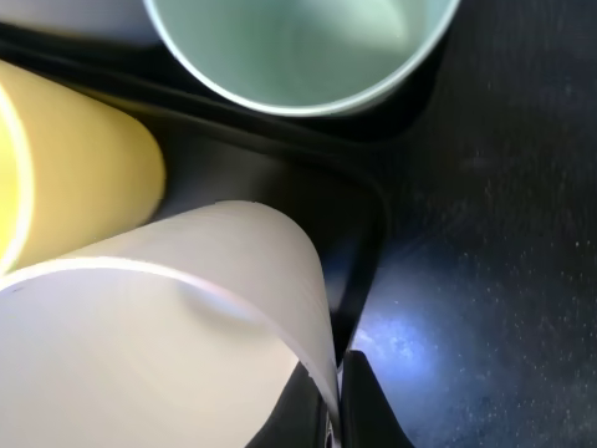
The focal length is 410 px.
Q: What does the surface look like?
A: It is a dark, speckled surface with a bright reflection on it.
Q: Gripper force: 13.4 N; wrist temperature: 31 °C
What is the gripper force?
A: The gripper force is 13.4 N.
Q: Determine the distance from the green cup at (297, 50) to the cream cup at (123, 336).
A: Straight line: 12.5 cm.
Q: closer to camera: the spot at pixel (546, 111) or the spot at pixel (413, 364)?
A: The spot at pixel (546, 111) is nearer.
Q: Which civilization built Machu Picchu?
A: The Inca civilization built Machu Picchu.
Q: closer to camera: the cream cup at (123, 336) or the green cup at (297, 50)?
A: The cream cup is closest.
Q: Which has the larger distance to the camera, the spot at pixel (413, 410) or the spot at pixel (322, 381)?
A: The spot at pixel (413, 410), I'd say.
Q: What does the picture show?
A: A gripper is at the rim of a white cup, with a yellow cup and a pale green cup nearby on a dark surface.
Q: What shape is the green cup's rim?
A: The rim is round.
